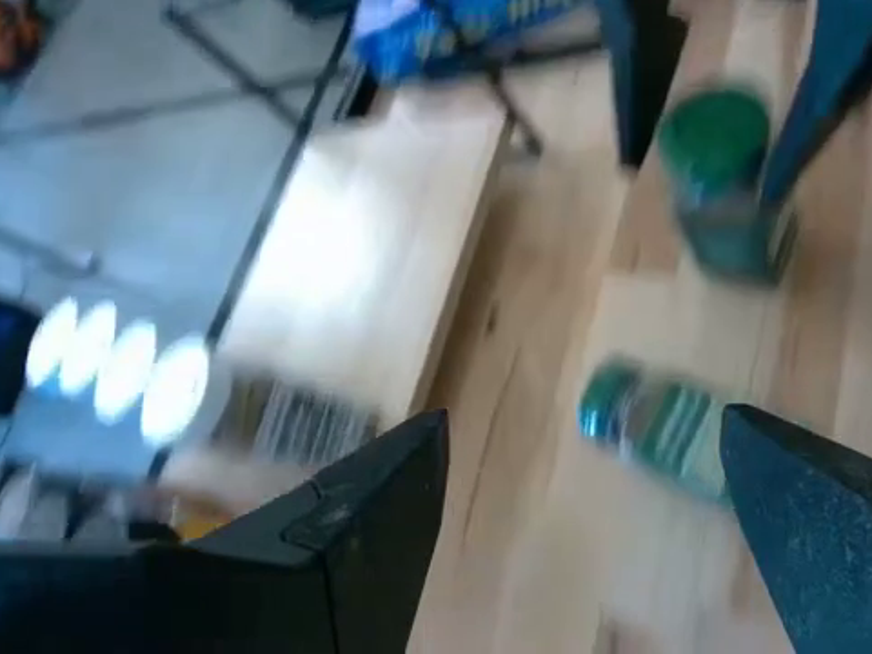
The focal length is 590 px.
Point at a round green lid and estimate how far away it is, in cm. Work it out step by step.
Location: (713, 129)
Endpoints: (660, 151), (767, 124)
Size in pixels = √((767 − 660)² + (151 − 124)²) = 110 px
Actual size ≈ 3.7 cm
Depth = focal length × actual size / size in pixels = 590 × 3.7 / 110 = 19.8 cm
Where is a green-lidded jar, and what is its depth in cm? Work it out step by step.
Location: (649, 415)
Endpoints: (645, 463), (686, 382)
Size in pixels = √((686 − 645)² + (463 − 382)²) = 91 px
Actual size ≈ 4.0 cm
Depth = focal length × actual size / size in pixels = 590 × 4.0 / 91 = 25.9 cm
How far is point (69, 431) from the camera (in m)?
2.129
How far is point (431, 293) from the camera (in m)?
0.351
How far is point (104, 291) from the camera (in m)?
2.420
